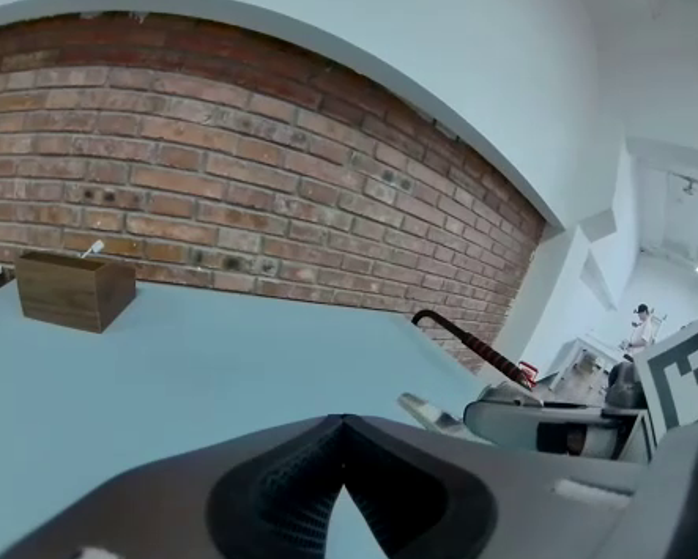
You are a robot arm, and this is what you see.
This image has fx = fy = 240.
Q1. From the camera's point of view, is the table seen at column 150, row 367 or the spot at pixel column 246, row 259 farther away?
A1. The spot at pixel column 246, row 259, I'd say.

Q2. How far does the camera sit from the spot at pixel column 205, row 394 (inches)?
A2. Approximately 10.9 inches.

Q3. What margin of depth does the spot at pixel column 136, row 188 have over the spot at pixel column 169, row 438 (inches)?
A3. Roughly 9.1 inches farther from the camera.

